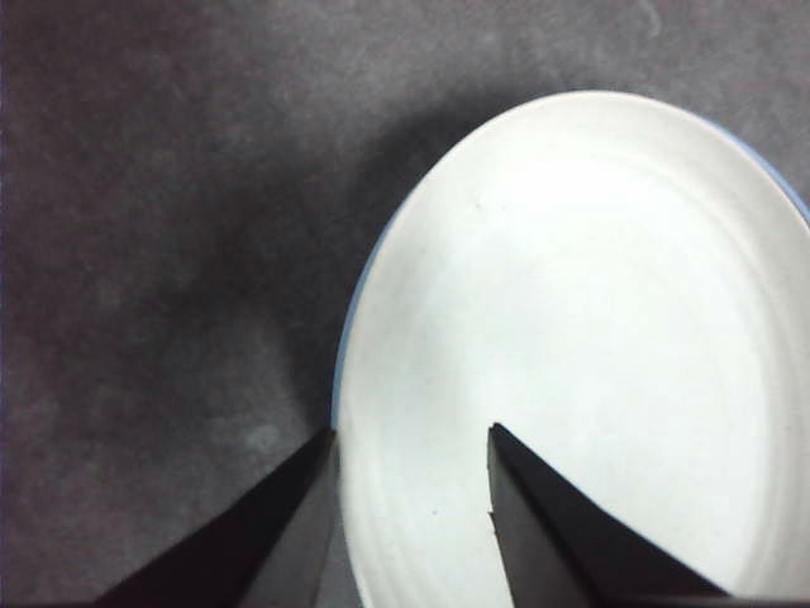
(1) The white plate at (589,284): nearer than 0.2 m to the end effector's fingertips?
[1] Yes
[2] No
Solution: [1]
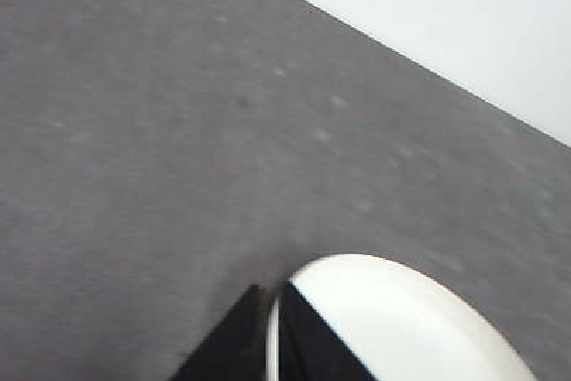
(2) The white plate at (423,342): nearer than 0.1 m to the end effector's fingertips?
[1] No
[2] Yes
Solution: [1]
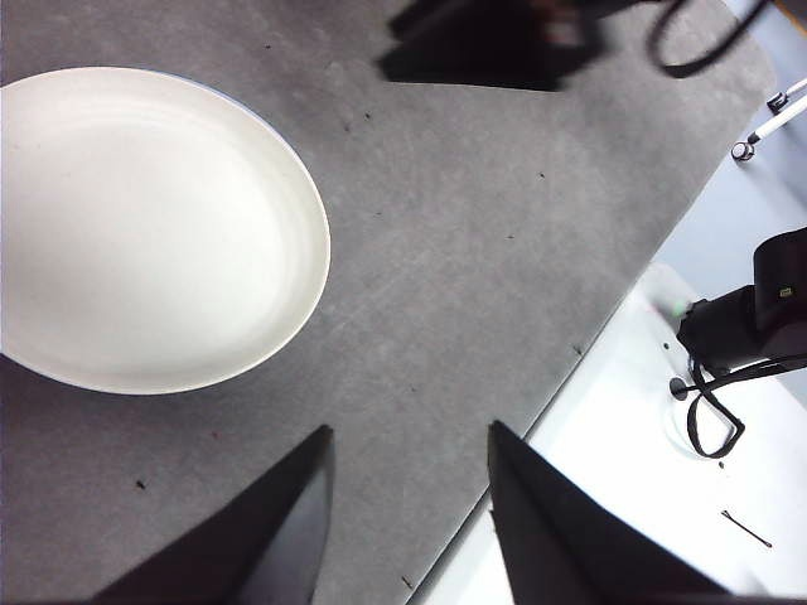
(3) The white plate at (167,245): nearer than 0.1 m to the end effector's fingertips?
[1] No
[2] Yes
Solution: [1]
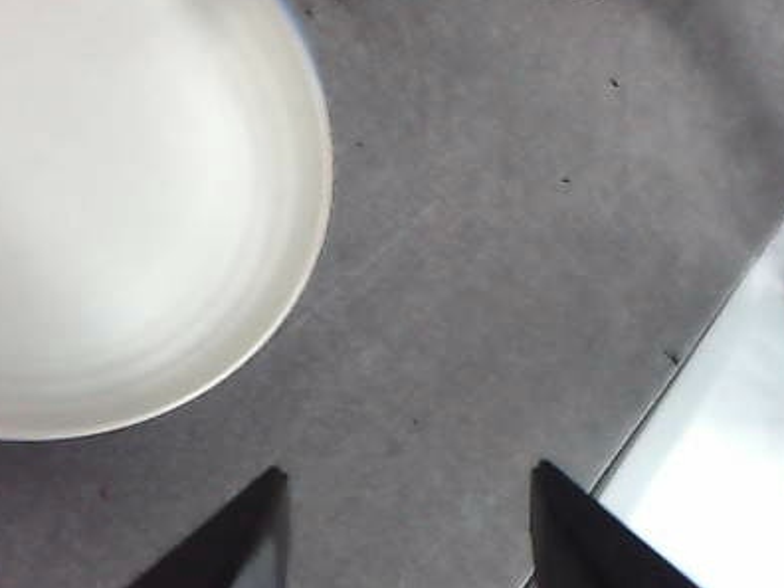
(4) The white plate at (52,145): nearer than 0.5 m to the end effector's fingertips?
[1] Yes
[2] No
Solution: [1]
